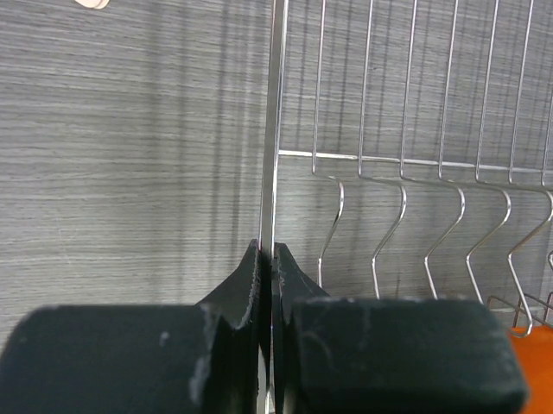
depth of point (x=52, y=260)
Its depth is about 8 inches.
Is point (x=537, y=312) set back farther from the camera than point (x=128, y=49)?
yes
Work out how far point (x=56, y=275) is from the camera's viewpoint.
Its depth is about 8 inches.
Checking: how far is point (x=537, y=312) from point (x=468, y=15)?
Somewhere around 10 inches.
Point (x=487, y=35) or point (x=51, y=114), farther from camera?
It would be point (x=487, y=35).
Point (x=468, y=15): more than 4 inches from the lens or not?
yes
